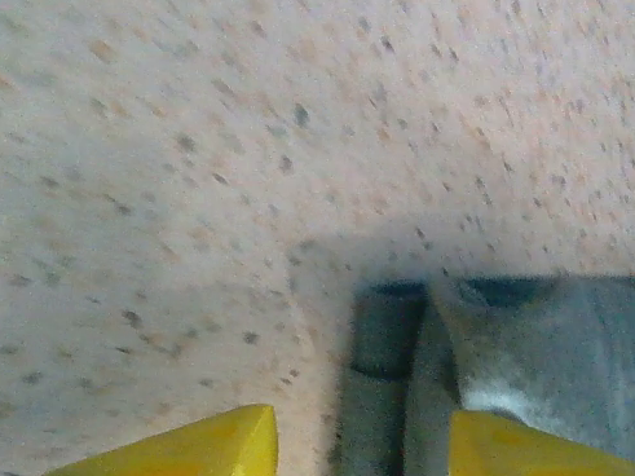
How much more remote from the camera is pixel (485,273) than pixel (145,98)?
3.8 cm
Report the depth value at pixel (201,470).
6.9 cm
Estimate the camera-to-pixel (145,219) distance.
10.5 cm
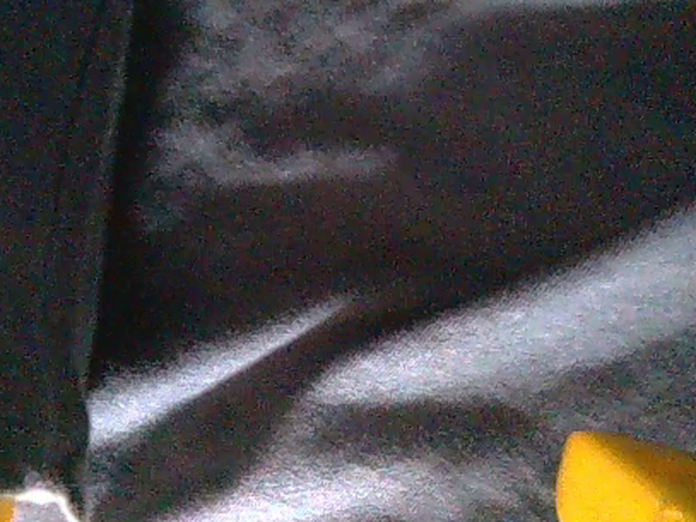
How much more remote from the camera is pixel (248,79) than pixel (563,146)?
3.3 cm
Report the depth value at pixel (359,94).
17.5 cm
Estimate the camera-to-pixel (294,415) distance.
15.9 cm
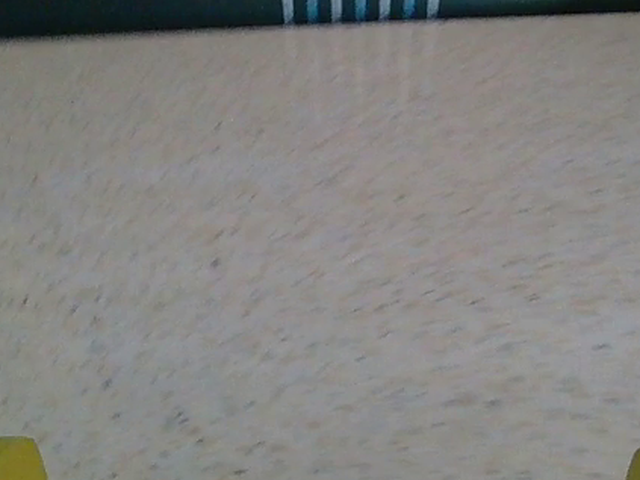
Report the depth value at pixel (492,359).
21.6 cm
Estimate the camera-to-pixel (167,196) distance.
29.6 cm
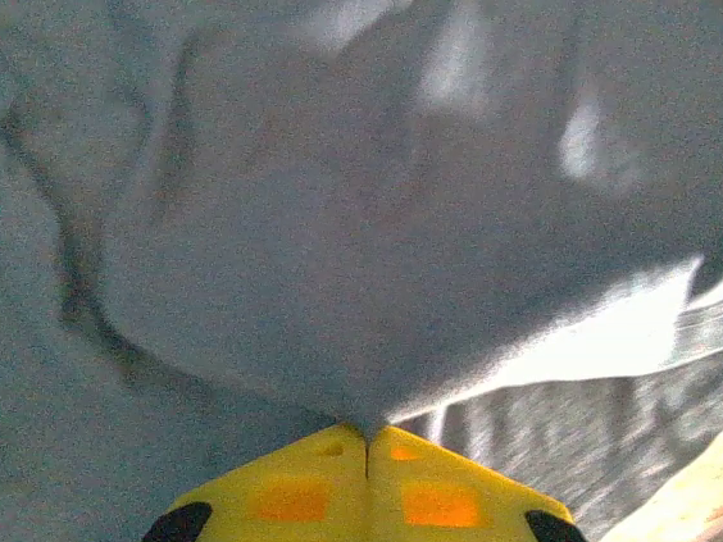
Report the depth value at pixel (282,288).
19.9 cm
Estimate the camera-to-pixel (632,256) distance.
22.4 cm
